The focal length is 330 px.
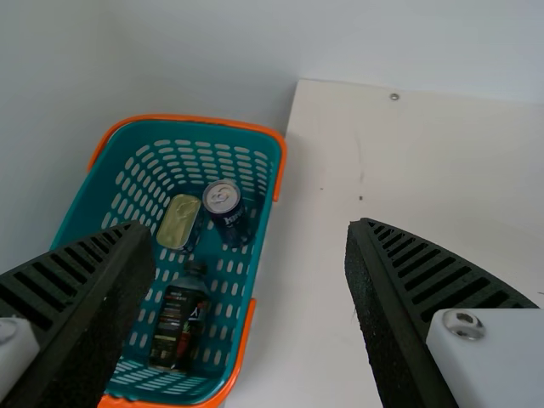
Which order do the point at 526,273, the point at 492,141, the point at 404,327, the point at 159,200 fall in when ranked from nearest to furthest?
the point at 404,327 → the point at 526,273 → the point at 492,141 → the point at 159,200

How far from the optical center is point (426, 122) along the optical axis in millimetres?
537

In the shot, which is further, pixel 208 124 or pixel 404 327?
pixel 208 124

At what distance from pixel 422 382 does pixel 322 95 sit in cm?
55.9

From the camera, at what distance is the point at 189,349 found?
0.487 m

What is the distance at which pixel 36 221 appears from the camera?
0.512 metres

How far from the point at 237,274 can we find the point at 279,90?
350mm

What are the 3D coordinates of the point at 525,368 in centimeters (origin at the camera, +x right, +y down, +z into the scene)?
(4.4, 2.9, 5.7)

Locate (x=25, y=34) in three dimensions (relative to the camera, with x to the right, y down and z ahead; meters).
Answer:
(-0.330, -0.220, 0.440)

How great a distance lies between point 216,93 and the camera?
0.671 m

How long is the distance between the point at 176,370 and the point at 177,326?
0.058m

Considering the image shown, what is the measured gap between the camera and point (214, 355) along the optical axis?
526 mm

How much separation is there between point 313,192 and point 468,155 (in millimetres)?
248

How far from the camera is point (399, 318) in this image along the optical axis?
0.076m

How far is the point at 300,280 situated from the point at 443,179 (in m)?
0.261

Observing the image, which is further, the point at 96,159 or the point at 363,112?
the point at 363,112

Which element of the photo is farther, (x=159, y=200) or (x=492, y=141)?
(x=159, y=200)

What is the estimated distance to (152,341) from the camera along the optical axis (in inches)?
19.01

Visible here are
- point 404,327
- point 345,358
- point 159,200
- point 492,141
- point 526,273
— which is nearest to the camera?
point 404,327

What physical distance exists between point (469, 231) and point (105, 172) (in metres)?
0.519

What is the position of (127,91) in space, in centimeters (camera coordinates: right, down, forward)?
(-28.2, -21.1, 64.4)

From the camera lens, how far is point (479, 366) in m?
0.058

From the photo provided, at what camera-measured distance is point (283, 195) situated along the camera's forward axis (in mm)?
493
